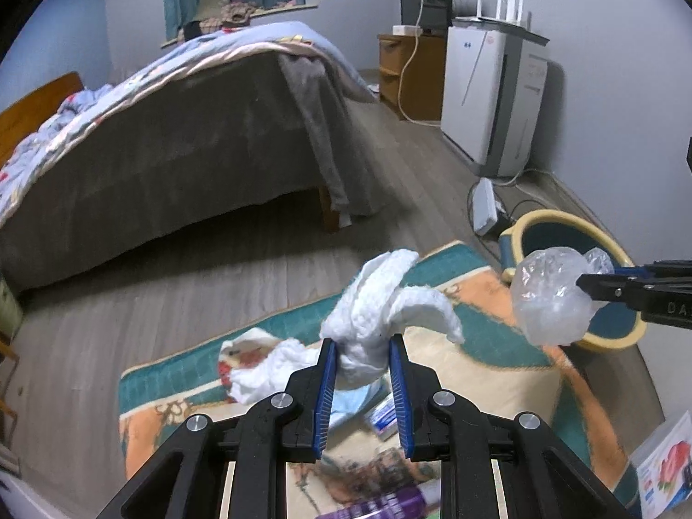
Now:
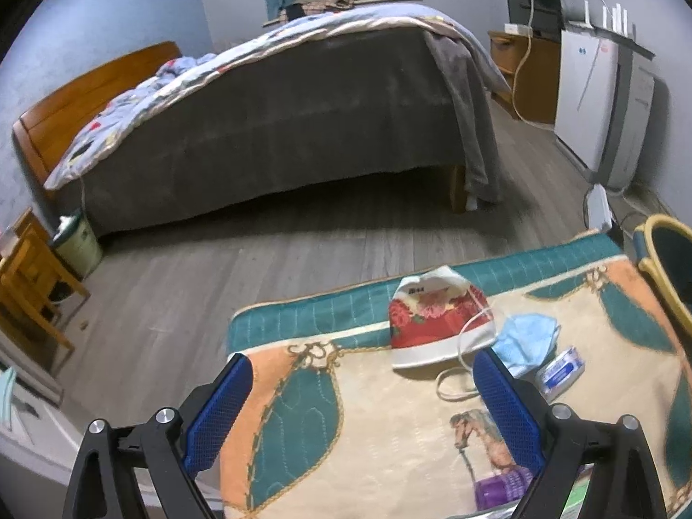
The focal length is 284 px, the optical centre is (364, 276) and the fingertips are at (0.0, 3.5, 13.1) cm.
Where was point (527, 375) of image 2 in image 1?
[350, 421]
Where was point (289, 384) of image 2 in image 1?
[162, 439]
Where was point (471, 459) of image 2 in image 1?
[313, 496]
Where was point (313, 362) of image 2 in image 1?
[174, 419]
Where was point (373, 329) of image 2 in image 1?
[213, 385]
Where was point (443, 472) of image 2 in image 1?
[290, 507]
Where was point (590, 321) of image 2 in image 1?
[435, 351]
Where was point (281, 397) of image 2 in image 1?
[159, 451]
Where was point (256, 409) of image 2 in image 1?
[142, 462]
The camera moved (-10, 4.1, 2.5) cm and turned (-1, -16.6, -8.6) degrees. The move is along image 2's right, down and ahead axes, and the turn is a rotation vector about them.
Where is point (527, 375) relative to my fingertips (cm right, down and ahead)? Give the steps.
Match in image 1: (350, 421)
Lens distortion: too large to triangulate
Depth ≈ 20.6 cm
Right of the camera ≈ 14.1 cm
Down from the camera ≈ 8.6 cm
Offset = (right, down, depth) - fingertips = (14.1, 8.6, 20.6) - (0.0, 3.5, 13.1) = (14.1, 5.1, 7.5) cm
Between the fingers? no
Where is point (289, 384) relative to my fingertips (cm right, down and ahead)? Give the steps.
Match in image 1: (162, 439)
Lens distortion: too large to triangulate
Depth ≈ 23.8 cm
Right of the camera ≈ -6.8 cm
Down from the camera ≈ 9.8 cm
Offset = (right, down, depth) - fingertips = (-6.8, 9.8, 23.8) - (0.0, 3.5, 13.1) = (-6.8, 6.3, 10.7) cm
Between the fingers? no
